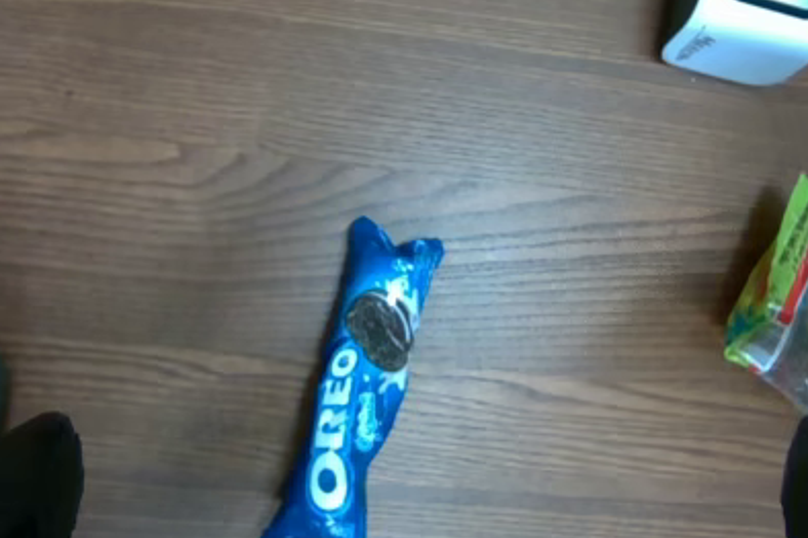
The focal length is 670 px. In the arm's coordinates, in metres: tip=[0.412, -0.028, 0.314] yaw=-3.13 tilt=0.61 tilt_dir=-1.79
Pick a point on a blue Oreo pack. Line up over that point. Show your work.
Blue Oreo pack: pixel (318, 526)
Where the gripper would land: (341, 344)
Offset right in the picture ≈ -0.010 m
Offset up in the picture ≈ -0.097 m
Picture right, in the arm's axes = (cos(yaw), sin(yaw)) = (cos(-3.13), sin(-3.13)) = (-1.000, -0.012)
Picture up, in the arm's axes = (-sin(yaw), cos(yaw)) = (0.012, -1.000)
Move = offset right × picture right + offset up × picture up = -0.010 × (-1.000, -0.012) + (-0.097) × (0.012, -1.000) = (0.009, 0.097) m
New position = tip + move = (0.412, -0.028) + (0.009, 0.097) = (0.421, 0.069) m
Length of the move = √(0.009² + 0.097²) = 0.097 m
Already lined up (within 0.02 m)? 0.097 ≥ 0.02, so no
